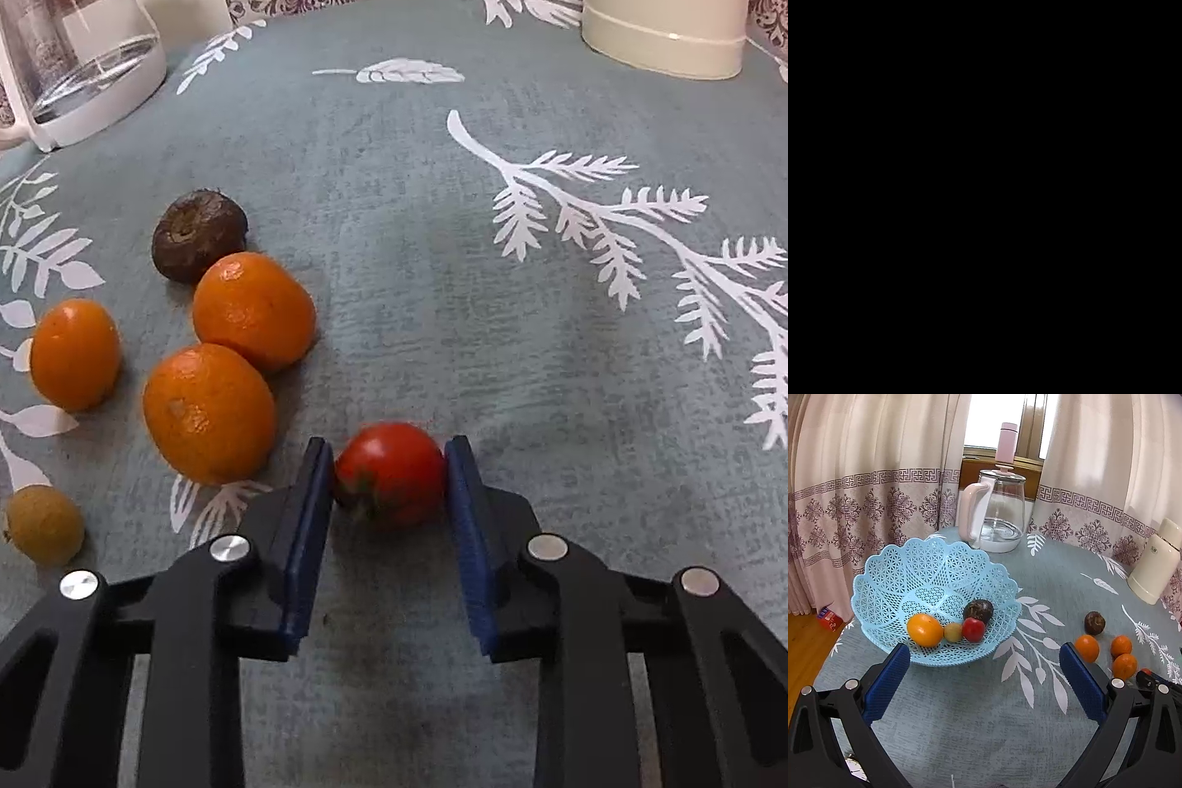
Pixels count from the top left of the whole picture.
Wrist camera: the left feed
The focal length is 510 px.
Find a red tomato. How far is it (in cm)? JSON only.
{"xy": [389, 474], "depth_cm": 10.8}
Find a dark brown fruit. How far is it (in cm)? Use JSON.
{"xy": [197, 246], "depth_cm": 19.0}
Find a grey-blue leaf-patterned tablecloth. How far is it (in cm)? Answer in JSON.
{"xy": [558, 305], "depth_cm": 15.9}
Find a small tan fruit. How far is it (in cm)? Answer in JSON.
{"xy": [44, 524], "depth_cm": 11.8}
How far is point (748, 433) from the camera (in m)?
0.118
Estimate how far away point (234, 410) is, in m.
0.125
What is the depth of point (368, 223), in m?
0.203
